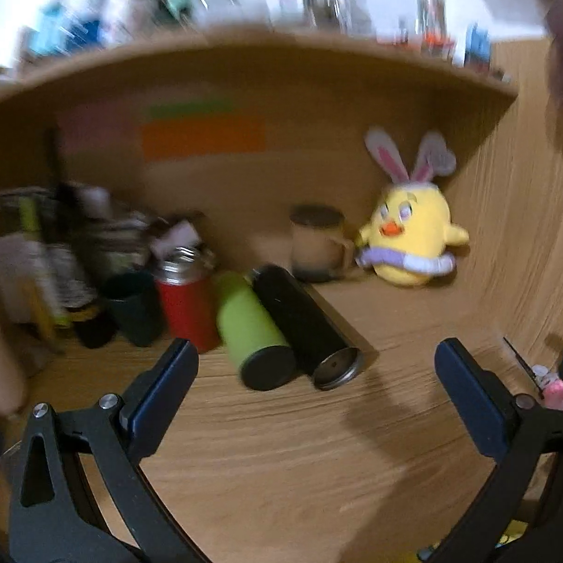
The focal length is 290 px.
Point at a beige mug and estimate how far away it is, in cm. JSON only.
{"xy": [320, 249], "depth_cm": 45.2}
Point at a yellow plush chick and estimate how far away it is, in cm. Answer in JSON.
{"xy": [410, 229], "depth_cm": 43.0}
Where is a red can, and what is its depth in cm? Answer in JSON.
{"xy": [181, 276], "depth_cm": 27.7}
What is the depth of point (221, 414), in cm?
25.3
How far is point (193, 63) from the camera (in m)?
0.245
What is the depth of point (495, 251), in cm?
38.6
